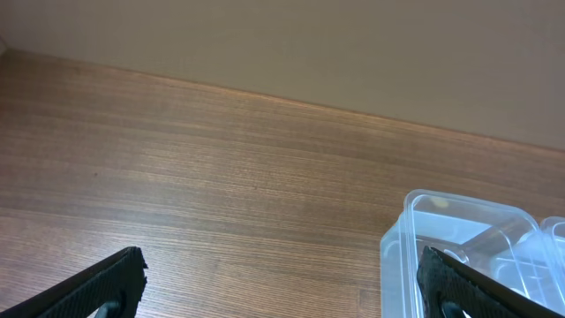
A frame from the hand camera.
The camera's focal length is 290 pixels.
> In this picture, the container seen at (483,230) is left of the gripper or right?
Right
> Is the container seen at (483,230) still farther away than 9 cm along the line the tool tip is pointing?
Yes
